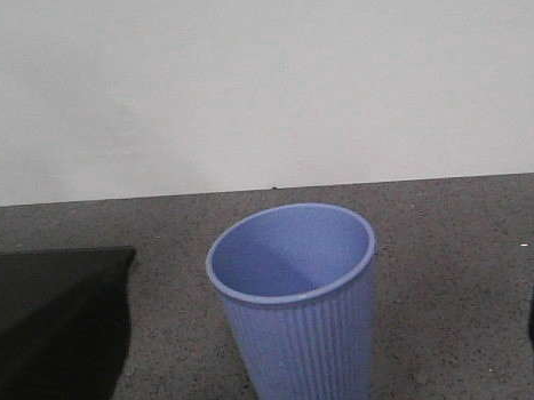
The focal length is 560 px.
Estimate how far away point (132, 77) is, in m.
0.528
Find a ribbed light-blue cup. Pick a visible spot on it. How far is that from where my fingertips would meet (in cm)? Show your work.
Where the fingertips would meet: at (341, 303), depth: about 11.7 cm
Ribbed light-blue cup: at (292, 271), depth: about 31.4 cm
Ahead = object depth - fingertip depth = 31.4 - 11.7 = 19.7 cm
Right of the fingertips: about -2.6 cm
Down from the fingertips: about 3.5 cm
Distance = sqrt(ahead^2 + right^2 + down^2) = sqrt(19.7^2 + (-2.6)^2 + 3.5^2) = 20.2 cm
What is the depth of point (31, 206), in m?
0.594
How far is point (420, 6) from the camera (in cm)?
48.4
